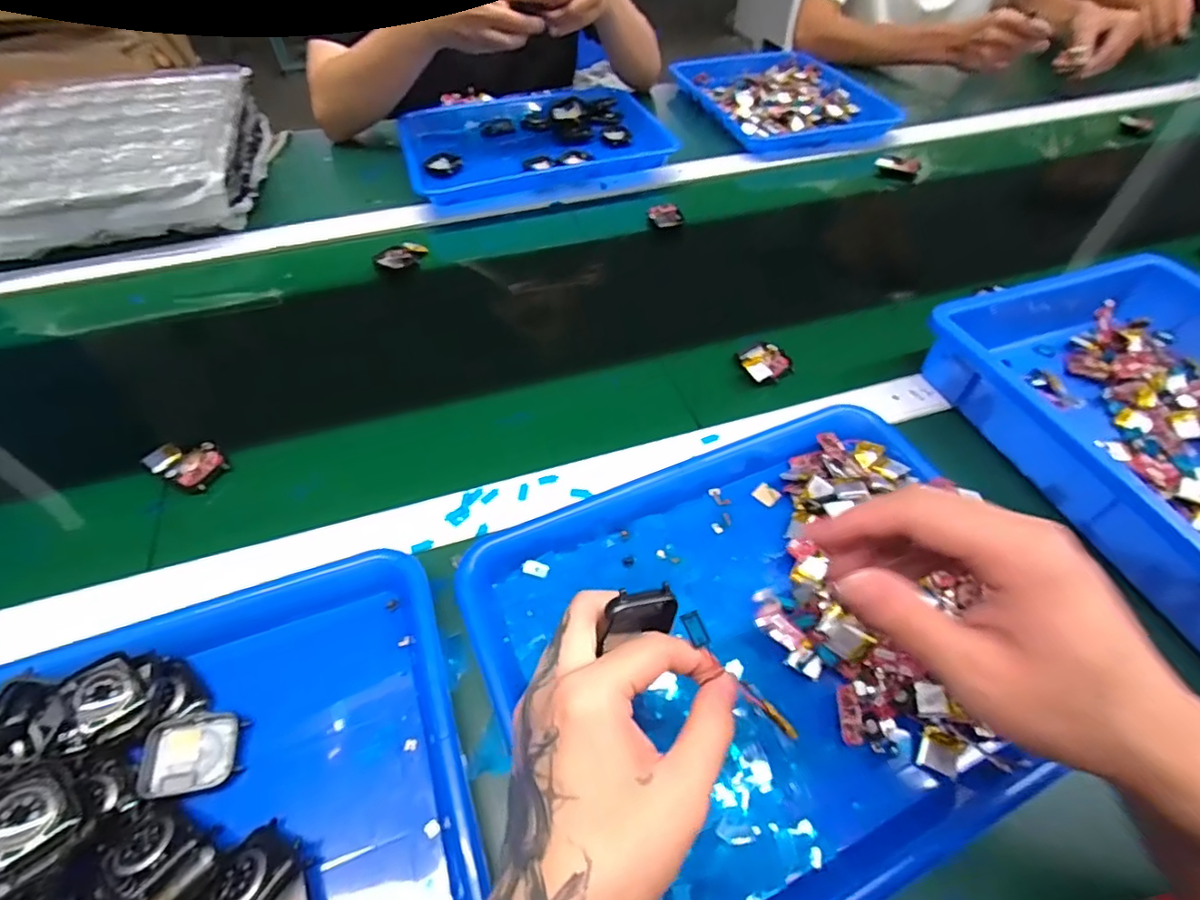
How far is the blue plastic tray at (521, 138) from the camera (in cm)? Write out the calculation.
Opposite edges: (404, 163), (662, 122)
Actual span: about 35.4 cm
Span in the image = sqrt((662 - 404)^2 + (163 - 122)^2) = 261 px
Focal length: about 560 px
Distance from the camera = focal length * actual span / span in the image = 560 * 35.4 / 261 = 76.0 cm
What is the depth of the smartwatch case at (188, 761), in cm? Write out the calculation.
Opposite edges: (141, 755), (237, 755)
Actual span: about 5.2 cm
Span in the image = 237 - 141 = 96 px
Distance from the camera = focal length * actual span / span in the image = 560 * 5.2 / 96 = 30.3 cm
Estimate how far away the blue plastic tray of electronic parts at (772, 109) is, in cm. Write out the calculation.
Opposite edges: (671, 66), (903, 118)
Actual span: about 37.4 cm
Span in the image = sqrt((903 - 671)^2 + (118 - 66)^2) = 238 px
Distance from the camera = focal length * actual span / span in the image = 560 * 37.4 / 238 = 88.0 cm
